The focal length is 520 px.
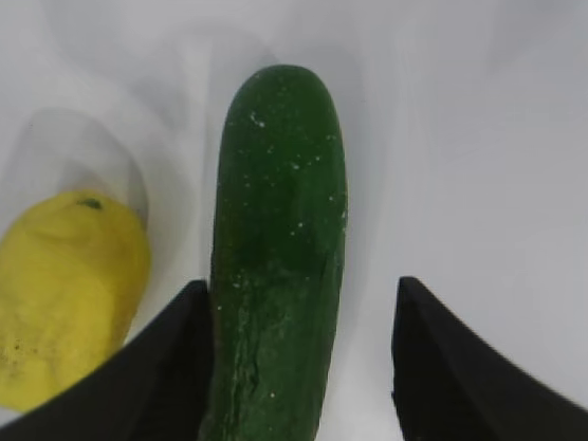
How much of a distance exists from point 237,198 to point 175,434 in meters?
0.071

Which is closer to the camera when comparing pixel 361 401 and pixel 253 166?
pixel 253 166

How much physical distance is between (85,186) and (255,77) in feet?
0.243

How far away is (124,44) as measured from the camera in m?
0.172

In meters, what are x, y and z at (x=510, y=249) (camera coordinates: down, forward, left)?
(0.011, 0.196, -0.082)

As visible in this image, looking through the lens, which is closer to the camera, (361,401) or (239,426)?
(239,426)

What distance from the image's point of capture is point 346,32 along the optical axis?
174 millimetres

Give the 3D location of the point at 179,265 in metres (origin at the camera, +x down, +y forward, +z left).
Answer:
(0.017, 0.191, 0.042)

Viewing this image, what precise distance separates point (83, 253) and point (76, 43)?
0.233ft

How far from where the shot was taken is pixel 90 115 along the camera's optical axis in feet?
0.580

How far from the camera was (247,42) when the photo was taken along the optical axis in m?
0.173

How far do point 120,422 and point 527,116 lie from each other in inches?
6.54

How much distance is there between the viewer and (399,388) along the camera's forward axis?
0.111 meters

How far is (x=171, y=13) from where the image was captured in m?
0.169

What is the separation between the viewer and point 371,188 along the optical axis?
188 millimetres

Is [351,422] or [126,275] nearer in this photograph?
[126,275]

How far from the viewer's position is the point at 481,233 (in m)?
0.194

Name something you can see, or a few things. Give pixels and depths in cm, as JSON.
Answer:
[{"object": "cucumber", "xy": [282, 205], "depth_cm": 14.7}, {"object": "lemon", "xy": [54, 300], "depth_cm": 14.4}]
